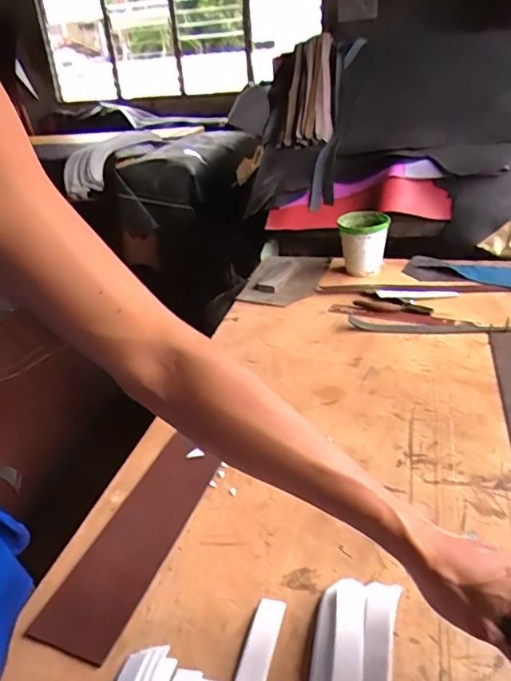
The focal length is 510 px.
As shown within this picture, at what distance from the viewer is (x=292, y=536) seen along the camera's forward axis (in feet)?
2.018

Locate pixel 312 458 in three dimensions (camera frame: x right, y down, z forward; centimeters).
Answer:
(4.3, 9.0, 39.2)

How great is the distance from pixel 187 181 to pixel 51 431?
1765mm

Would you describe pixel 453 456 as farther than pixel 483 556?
Yes

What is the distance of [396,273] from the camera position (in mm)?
1249

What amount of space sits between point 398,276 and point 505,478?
65.8 cm

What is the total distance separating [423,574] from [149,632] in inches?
11.84

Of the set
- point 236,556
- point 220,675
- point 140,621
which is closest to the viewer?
point 220,675

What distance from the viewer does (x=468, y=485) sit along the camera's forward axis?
25.97 inches

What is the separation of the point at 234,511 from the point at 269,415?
321 mm

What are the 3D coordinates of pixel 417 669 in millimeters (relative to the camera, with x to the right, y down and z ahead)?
(151, 306, 478)

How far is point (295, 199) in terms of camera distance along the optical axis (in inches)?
60.72

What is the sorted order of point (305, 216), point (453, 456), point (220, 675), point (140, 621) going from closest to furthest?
point (220, 675) → point (140, 621) → point (453, 456) → point (305, 216)

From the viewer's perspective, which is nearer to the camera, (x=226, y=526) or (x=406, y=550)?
(x=406, y=550)

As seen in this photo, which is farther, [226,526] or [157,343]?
[226,526]

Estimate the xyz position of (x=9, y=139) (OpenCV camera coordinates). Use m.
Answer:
(-0.128, -0.105, 0.268)

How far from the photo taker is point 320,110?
69.03 inches

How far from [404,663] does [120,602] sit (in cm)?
31.4

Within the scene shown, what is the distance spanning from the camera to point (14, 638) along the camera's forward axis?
53.1 cm

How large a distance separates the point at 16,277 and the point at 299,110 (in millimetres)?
1726

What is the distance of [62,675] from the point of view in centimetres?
49.9

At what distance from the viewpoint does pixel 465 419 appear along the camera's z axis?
76.6 cm

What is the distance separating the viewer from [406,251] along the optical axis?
1.341m
